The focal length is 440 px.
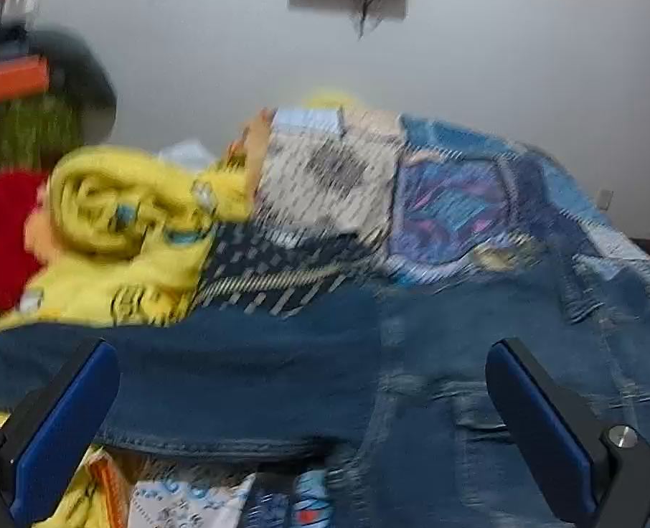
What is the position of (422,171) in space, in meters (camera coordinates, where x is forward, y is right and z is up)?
(0.753, 0.173, 0.160)

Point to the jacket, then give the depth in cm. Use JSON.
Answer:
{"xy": [448, 496], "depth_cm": 25.2}

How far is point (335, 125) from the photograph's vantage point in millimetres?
773

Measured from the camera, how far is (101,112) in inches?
59.92

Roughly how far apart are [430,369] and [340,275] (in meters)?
0.188

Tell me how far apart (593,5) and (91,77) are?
1.954 meters

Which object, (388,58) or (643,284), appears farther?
(388,58)

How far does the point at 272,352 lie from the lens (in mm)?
357

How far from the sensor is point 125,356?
33.9 centimetres

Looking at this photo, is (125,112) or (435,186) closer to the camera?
(435,186)

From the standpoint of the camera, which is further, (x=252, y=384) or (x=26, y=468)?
(x=252, y=384)

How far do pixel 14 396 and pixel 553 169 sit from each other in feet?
3.346

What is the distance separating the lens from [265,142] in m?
0.685

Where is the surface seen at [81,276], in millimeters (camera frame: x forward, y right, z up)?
(446, -275, -20)

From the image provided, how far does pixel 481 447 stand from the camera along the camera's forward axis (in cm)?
28.6

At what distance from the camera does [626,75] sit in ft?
4.636

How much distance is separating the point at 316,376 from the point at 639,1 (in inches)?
77.80

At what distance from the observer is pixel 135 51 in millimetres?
1407
